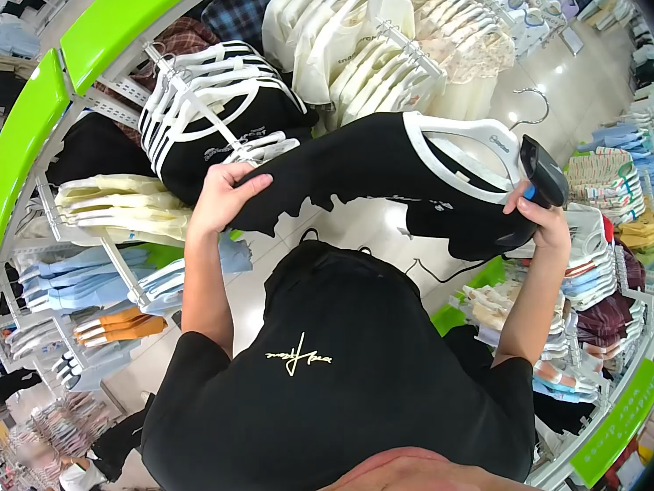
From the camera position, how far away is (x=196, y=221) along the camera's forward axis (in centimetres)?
37.7

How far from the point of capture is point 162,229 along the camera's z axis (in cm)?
53.2

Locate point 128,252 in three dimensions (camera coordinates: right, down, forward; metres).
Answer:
(-0.855, 0.035, 0.949)

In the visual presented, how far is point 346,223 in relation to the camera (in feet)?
5.068

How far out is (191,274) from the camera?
396 mm

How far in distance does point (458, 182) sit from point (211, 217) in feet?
1.195

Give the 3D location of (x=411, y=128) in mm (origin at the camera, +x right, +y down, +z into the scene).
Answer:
(113, -150, 319)

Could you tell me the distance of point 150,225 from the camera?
50.3cm

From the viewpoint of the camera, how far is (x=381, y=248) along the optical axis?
1.528 meters

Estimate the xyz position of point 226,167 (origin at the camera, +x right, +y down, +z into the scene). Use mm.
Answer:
(-152, -120, 383)

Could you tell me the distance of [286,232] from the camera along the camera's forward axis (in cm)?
155.9

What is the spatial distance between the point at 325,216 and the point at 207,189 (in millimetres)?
1206

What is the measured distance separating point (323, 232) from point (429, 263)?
65.4 cm

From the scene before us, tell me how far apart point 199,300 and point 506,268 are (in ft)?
4.861

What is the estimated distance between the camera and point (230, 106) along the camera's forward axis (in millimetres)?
502

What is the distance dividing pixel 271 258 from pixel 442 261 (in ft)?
3.403

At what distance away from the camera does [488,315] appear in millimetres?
795
